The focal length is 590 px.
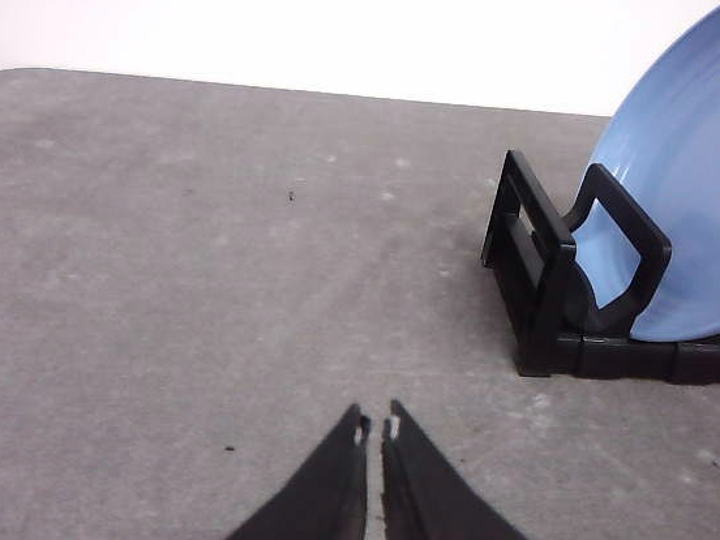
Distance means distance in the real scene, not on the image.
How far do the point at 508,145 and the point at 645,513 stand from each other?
0.43 meters

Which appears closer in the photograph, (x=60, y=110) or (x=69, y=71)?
(x=60, y=110)

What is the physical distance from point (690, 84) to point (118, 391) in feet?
1.21

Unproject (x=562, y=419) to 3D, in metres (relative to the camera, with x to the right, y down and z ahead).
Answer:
(0.098, 0.072, 0.284)

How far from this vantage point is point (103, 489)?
0.23m

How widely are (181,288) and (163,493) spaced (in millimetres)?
142

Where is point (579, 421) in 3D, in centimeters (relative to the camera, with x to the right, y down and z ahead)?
(10.6, 7.4, 28.4)

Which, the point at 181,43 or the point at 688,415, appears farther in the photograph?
the point at 181,43

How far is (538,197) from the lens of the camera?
0.31 meters

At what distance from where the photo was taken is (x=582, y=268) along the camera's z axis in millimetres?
367

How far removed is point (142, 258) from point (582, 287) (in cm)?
26.6

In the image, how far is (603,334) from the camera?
30.3 cm

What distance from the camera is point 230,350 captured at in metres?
0.31

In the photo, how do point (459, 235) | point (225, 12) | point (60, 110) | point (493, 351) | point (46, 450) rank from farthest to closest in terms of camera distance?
1. point (225, 12)
2. point (60, 110)
3. point (459, 235)
4. point (493, 351)
5. point (46, 450)

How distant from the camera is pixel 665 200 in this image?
35.6 centimetres

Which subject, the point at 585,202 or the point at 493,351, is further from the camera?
the point at 585,202

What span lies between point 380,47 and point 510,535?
662 mm

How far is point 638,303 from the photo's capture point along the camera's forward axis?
0.29 m

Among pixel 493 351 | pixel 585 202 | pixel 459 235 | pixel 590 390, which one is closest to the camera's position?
pixel 590 390

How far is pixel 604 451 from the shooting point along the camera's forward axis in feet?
0.88

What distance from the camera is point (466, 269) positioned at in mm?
395

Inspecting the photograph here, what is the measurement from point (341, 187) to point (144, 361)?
24.2 centimetres

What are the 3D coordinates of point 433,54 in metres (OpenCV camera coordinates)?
(0.084, -0.246, 0.678)
